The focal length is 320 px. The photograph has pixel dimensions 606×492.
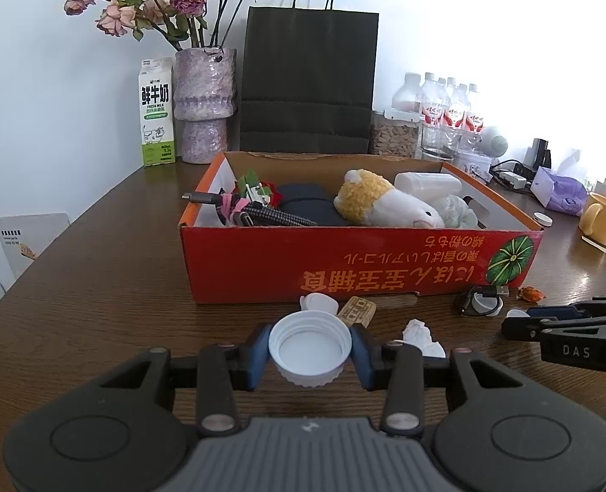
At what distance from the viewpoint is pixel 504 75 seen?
617 mm

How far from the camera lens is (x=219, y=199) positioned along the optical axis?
0.789 ft

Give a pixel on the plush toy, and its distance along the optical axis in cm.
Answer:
[382, 201], 31.3 cm

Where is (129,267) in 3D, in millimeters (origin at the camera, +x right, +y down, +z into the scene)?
(-179, 21, 289)

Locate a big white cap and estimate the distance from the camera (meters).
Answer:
(310, 353), 0.138 meters

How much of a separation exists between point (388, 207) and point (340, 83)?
0.364 meters

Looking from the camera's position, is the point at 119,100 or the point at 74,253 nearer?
the point at 74,253

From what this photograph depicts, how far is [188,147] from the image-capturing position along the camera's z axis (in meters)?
0.610

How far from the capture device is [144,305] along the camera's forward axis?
9.59 inches

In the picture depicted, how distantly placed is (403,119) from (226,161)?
38.4cm

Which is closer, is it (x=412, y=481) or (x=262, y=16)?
(x=412, y=481)

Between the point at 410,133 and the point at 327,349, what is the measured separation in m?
0.586

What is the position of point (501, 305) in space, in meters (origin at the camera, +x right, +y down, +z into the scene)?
(0.182, 0.054, 0.244)

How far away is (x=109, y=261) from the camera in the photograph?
29.6 centimetres

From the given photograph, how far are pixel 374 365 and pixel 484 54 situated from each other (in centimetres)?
84.9

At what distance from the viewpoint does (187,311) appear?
242mm

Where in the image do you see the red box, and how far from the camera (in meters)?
(356, 262), 0.235 meters

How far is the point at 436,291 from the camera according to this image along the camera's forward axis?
26.5cm

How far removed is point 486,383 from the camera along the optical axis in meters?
0.074

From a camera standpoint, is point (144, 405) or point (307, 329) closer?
point (144, 405)
